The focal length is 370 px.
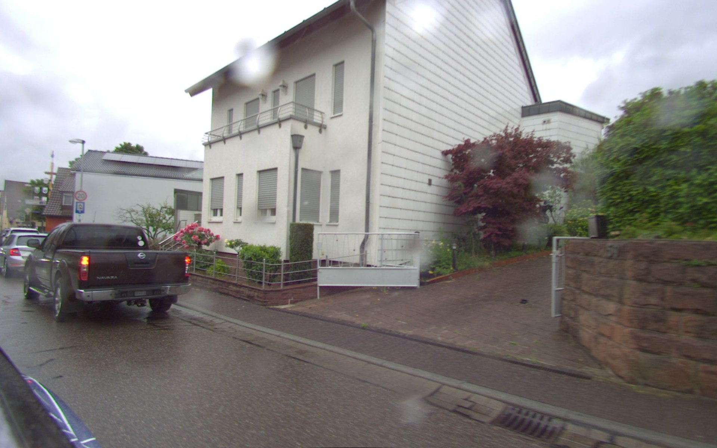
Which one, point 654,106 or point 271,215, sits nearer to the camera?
point 654,106

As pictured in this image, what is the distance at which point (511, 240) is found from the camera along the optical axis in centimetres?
1034

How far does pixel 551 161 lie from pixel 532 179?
1876 millimetres

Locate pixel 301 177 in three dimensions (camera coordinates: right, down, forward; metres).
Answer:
(-1.42, -1.21, 10.15)

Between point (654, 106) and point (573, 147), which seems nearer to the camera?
point (654, 106)

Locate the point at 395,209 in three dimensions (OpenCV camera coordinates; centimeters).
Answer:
(109, -34, 962)

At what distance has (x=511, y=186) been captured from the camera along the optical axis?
912 centimetres

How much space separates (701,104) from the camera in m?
4.77

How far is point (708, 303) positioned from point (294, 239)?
7.24m

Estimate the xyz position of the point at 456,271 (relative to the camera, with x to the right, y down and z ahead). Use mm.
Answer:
(2582, 1182, 9320)

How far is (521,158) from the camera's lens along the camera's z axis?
10.6 metres

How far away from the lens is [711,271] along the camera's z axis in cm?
360

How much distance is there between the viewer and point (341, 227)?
33.1 ft

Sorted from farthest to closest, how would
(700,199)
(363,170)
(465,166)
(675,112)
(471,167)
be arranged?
(465,166) > (471,167) > (363,170) > (675,112) > (700,199)

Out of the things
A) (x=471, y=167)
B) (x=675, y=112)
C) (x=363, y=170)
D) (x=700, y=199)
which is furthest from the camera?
(x=471, y=167)

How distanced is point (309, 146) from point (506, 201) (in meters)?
5.54

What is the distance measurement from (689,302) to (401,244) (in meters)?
6.50

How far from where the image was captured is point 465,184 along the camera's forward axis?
10.3m

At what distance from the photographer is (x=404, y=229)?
9.92 m

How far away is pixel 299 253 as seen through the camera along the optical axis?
8944 mm

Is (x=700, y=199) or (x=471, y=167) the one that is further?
(x=471, y=167)

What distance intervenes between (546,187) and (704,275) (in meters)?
8.07

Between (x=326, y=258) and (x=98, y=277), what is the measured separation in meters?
4.37
